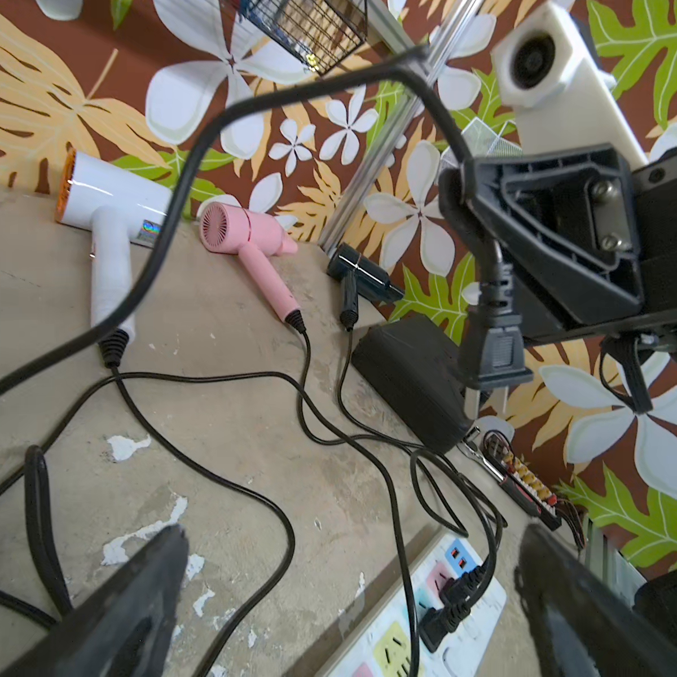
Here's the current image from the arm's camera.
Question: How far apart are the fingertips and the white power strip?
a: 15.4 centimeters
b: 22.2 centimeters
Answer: b

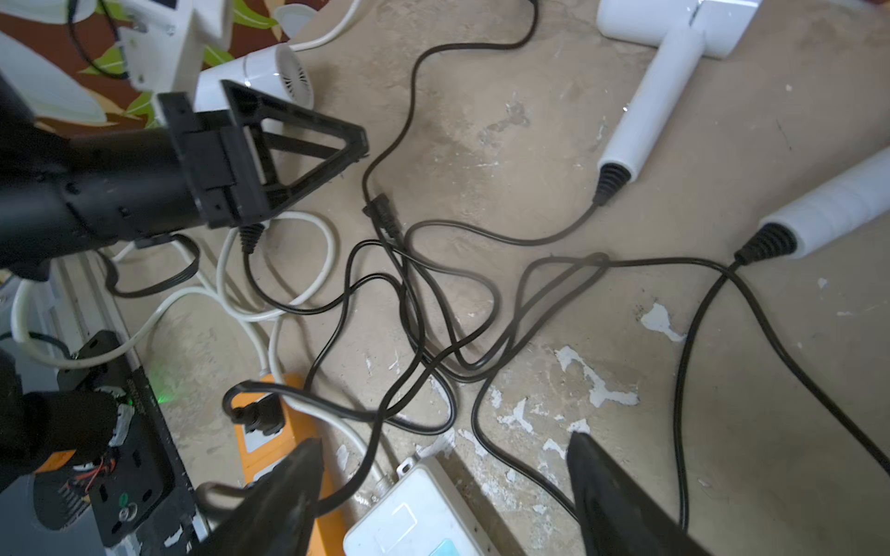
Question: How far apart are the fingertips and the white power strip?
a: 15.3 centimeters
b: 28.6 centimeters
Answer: a

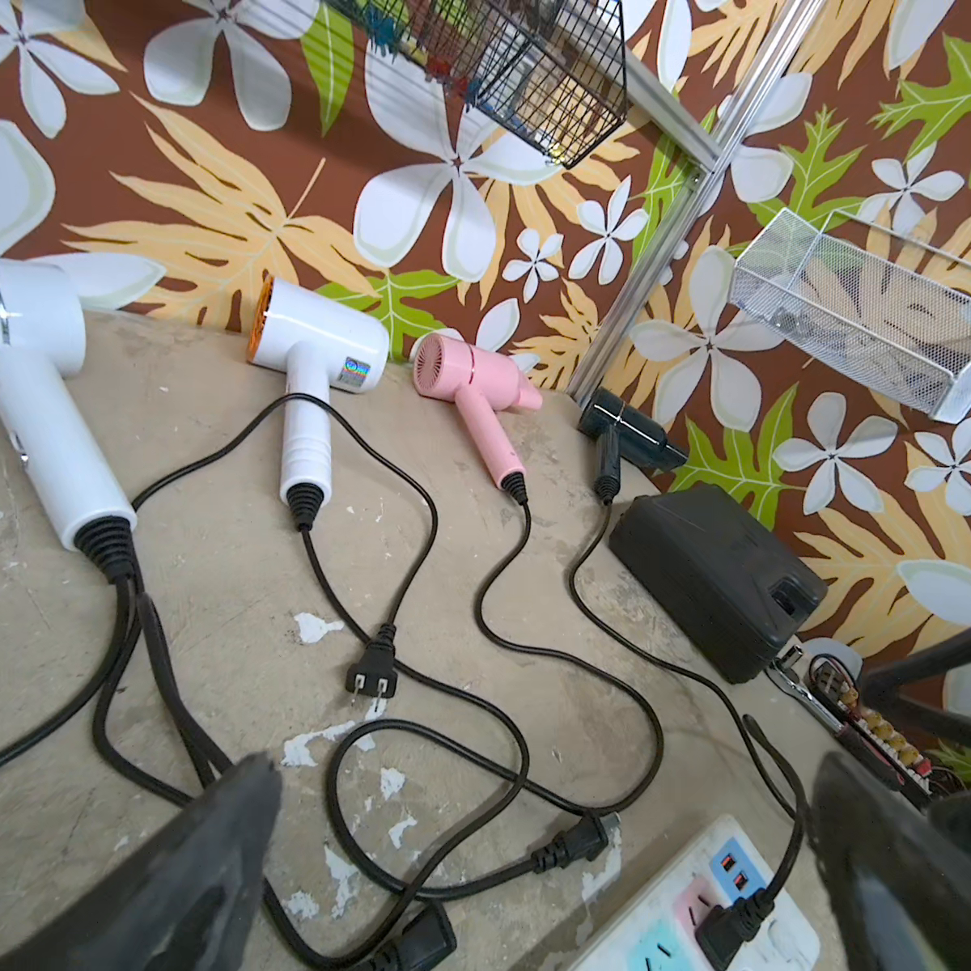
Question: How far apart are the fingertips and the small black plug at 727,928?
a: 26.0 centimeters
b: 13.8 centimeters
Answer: a

